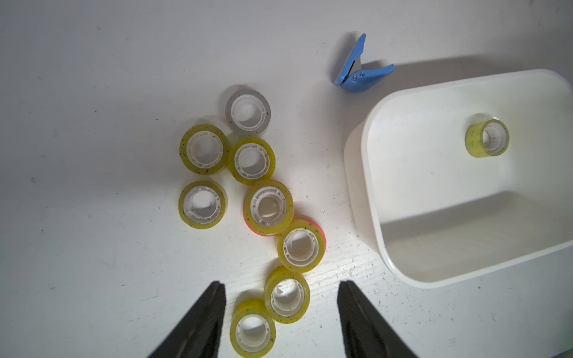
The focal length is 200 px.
Query: In which direction and by how much should the end effector translate sideways to align with the blue clip located at (355, 78) (metres)? A rough figure will do.
Result: 0.08m right
